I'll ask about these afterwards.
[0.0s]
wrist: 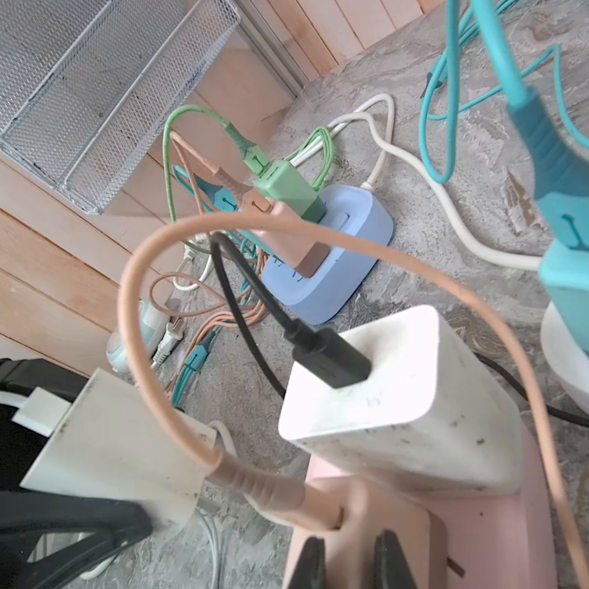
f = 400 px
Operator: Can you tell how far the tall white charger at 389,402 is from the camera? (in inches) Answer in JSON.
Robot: {"value_in": 3.8}
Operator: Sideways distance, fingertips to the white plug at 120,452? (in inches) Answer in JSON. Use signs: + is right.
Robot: {"right_in": -3.2}
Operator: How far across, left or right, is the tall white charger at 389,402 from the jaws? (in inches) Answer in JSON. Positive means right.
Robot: {"right_in": 0.5}
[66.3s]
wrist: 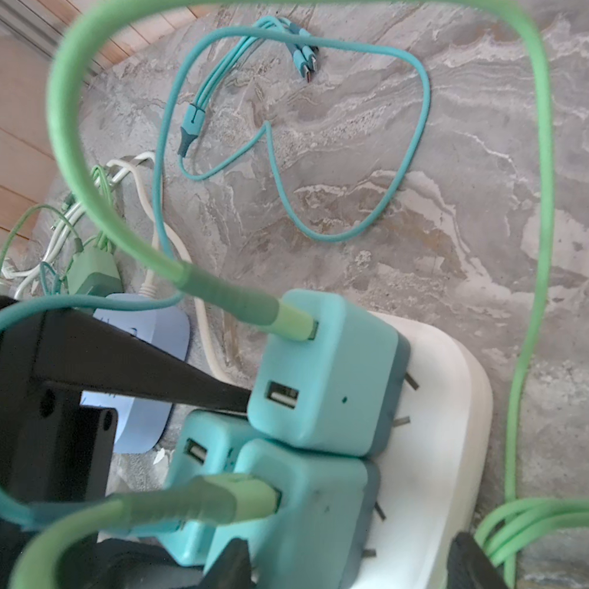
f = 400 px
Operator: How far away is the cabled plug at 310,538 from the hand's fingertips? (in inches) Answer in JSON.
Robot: {"value_in": 0.4}
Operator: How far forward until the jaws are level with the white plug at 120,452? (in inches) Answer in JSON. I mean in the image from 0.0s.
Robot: {"value_in": 2.2}
